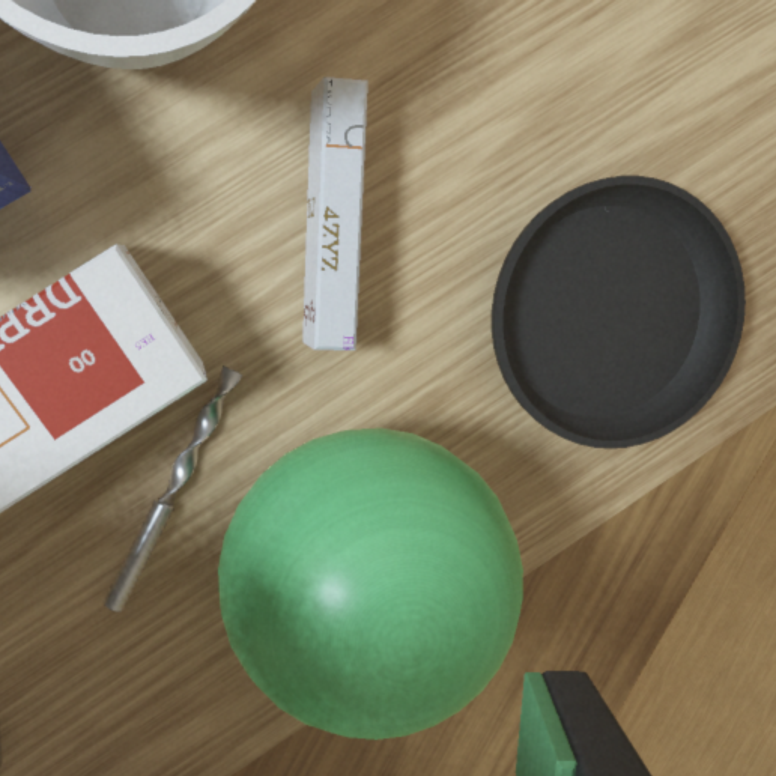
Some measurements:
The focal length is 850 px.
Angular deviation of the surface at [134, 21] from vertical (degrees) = 90 deg
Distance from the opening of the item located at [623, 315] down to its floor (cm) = 1 cm
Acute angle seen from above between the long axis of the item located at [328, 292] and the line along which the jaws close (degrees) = 89 deg
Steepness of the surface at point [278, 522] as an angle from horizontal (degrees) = 63 deg
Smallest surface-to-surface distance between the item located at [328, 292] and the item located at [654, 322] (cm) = 4 cm
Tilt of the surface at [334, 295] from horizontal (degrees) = 0 deg
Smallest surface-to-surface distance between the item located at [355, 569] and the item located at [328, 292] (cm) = 2 cm
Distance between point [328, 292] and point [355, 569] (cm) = 7 cm
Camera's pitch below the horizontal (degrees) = 73 deg
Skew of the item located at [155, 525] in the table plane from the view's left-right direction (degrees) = 61 deg
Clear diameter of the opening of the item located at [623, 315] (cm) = 6 cm
